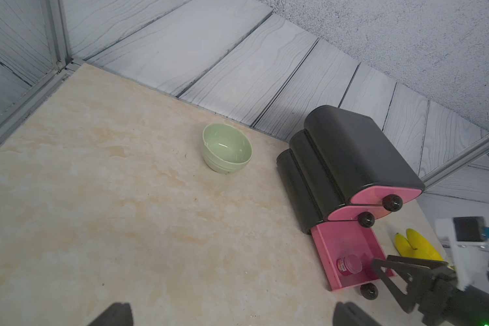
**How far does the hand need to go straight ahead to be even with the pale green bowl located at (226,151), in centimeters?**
41.0 centimeters.

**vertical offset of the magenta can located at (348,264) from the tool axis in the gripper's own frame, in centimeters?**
24.0 centimeters down.

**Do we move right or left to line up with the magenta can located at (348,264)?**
Right.

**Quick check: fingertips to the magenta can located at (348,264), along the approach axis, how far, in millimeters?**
253 millimeters.

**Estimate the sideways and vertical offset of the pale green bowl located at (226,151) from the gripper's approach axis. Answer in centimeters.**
0.4 centimeters right, 7.8 centimeters down.

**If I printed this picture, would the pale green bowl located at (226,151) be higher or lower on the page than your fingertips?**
Higher.

